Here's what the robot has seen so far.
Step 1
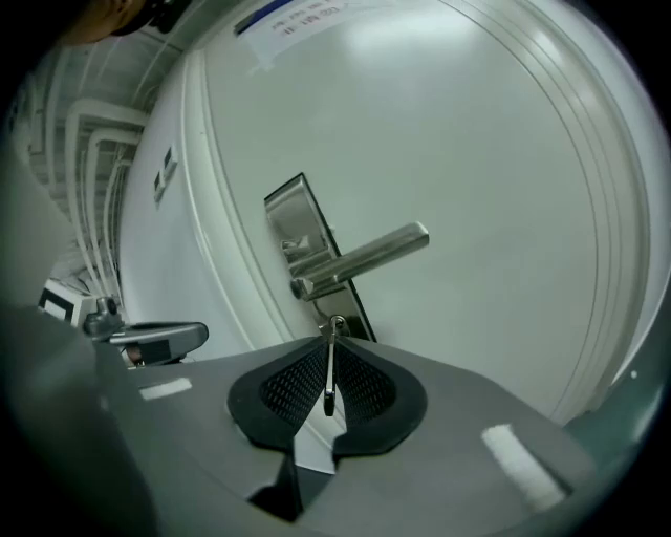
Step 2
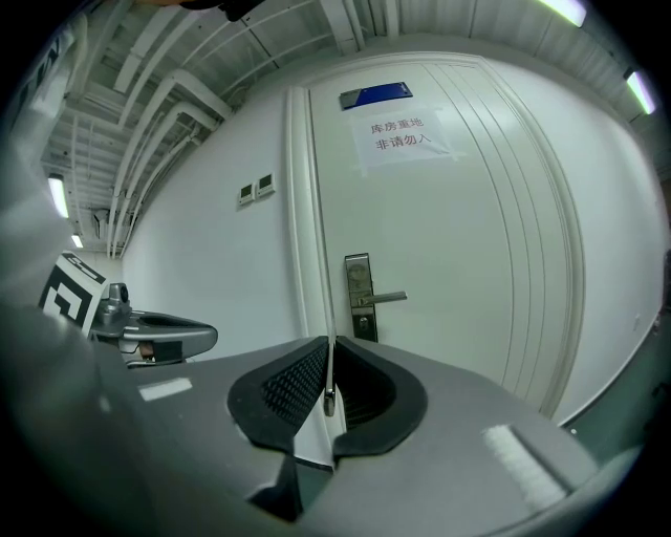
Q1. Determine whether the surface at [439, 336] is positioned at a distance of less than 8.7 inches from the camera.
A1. No

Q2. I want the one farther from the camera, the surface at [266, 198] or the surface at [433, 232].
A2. The surface at [266, 198]

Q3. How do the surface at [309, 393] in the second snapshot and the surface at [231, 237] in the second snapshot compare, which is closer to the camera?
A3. The surface at [309, 393] in the second snapshot

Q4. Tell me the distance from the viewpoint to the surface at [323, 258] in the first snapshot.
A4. 6.9 inches

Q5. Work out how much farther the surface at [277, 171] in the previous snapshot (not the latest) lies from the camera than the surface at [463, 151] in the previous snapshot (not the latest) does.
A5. 2.6 inches

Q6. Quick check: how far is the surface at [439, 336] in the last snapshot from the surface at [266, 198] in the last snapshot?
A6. 29.3 inches

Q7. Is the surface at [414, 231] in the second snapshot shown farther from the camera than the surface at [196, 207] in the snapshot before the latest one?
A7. Yes

